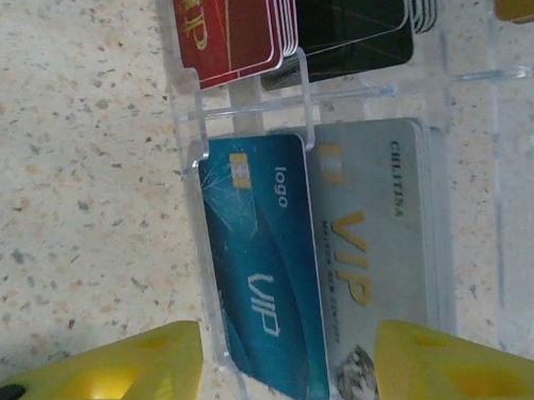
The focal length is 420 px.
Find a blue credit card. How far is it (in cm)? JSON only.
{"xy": [253, 176], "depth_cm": 12.6}
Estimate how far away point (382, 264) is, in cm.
10.8
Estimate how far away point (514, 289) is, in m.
0.204
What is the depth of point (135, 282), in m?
0.151
